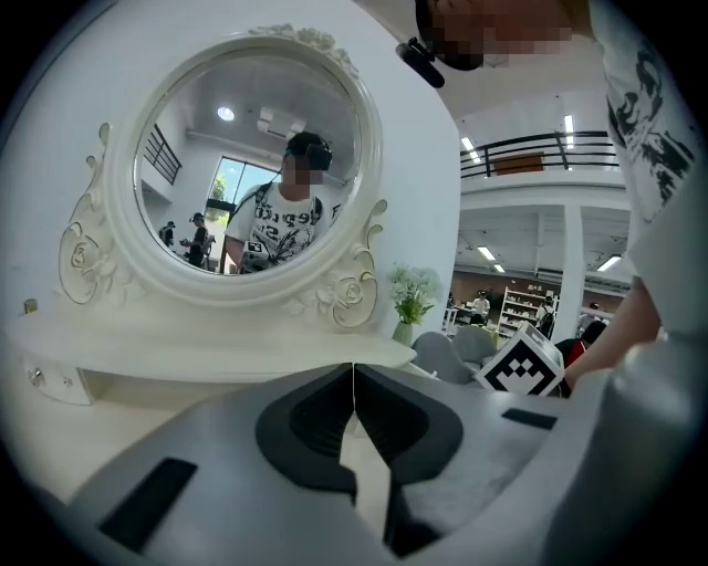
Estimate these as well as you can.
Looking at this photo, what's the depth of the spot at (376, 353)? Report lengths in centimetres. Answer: 31.4 centimetres
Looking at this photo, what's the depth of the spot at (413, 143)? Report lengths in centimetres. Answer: 46.4 centimetres
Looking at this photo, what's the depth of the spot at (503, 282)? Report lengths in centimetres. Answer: 419.6 centimetres
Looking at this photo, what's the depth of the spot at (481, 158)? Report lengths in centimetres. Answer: 226.2 centimetres
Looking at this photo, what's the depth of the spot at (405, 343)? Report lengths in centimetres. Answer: 42.6 centimetres
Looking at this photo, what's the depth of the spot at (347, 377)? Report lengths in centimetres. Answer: 9.5 centimetres
